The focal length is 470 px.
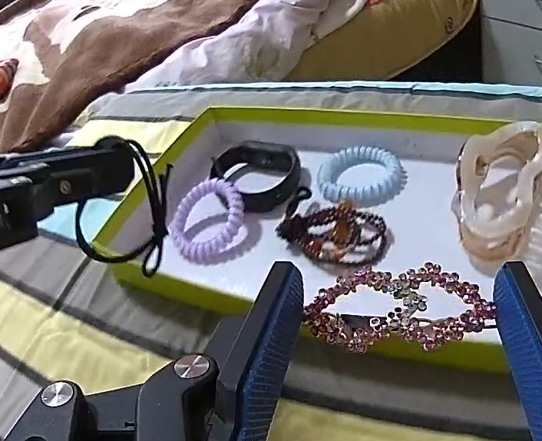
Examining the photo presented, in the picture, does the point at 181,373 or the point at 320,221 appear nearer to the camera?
the point at 181,373

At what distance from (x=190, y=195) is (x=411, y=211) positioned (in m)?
0.140

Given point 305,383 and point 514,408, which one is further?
point 305,383

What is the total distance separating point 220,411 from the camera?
0.258 feet

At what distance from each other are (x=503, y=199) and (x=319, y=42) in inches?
25.31

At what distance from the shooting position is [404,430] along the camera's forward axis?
185mm

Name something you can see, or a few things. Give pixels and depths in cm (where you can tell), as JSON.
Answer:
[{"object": "black band", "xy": [255, 170]}, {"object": "pink rhinestone hair clip", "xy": [398, 310]}, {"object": "lime-green tray", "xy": [152, 280], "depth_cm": 26.5}, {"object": "dark beaded bracelet", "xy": [333, 235]}, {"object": "purple coil tie", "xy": [208, 220]}, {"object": "blue coil tie", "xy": [360, 175]}]

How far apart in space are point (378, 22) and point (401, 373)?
0.783 m

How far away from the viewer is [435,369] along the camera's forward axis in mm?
198

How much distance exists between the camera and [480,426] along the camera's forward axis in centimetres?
17.3

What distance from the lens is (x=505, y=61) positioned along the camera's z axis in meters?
0.948

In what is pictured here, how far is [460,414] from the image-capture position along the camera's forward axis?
0.592 feet

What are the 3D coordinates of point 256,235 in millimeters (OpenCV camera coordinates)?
(-9, 9, 290)

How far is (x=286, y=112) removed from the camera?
32.9cm

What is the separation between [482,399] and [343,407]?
0.201ft

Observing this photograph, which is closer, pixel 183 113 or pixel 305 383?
pixel 305 383

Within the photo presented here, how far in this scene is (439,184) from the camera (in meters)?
0.276

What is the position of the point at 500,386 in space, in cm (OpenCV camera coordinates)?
(9.6, 7.7, 18.2)
